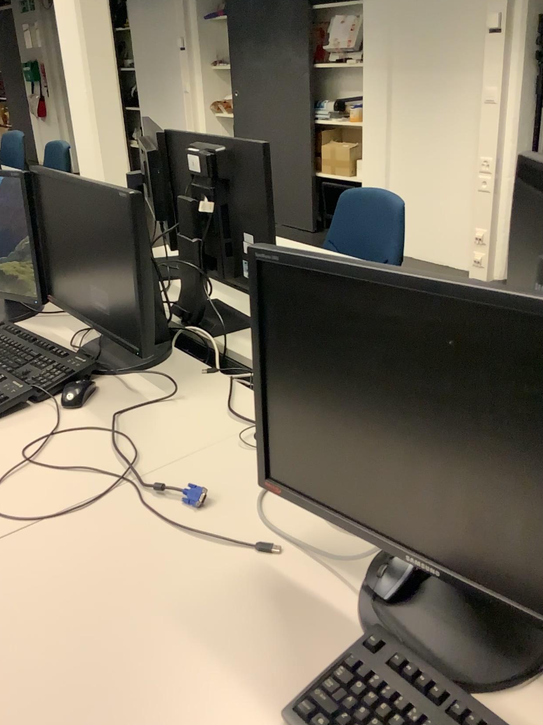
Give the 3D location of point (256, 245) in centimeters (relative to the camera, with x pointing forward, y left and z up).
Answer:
(89, 2, 15)

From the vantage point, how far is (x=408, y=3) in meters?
4.28

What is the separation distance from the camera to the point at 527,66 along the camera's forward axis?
3.91 meters

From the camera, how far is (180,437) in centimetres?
140

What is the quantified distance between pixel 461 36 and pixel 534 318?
3944mm

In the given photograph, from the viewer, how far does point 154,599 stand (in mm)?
999

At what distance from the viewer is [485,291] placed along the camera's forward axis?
2.30 ft

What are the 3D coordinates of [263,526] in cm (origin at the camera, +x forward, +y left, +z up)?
(114, 1, -26)

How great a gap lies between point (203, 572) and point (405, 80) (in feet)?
13.6

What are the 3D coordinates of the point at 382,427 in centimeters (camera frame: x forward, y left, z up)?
(85, -13, -8)

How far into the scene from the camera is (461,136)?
14.0ft

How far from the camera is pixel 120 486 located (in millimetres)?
1250

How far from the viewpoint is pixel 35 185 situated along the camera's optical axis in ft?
5.93

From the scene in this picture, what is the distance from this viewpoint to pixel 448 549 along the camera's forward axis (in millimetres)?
826

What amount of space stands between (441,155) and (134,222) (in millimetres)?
3429

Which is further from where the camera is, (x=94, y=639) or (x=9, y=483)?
(x=9, y=483)

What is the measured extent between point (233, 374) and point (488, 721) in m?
1.03

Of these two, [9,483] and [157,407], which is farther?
[157,407]

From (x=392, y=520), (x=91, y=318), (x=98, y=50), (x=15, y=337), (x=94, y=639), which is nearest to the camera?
(x=392, y=520)

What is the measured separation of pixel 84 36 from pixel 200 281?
1.87 m

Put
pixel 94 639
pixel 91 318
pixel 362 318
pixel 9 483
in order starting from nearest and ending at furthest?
1. pixel 362 318
2. pixel 94 639
3. pixel 9 483
4. pixel 91 318

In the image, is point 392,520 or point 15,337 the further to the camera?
point 15,337

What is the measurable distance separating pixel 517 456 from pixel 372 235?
189cm
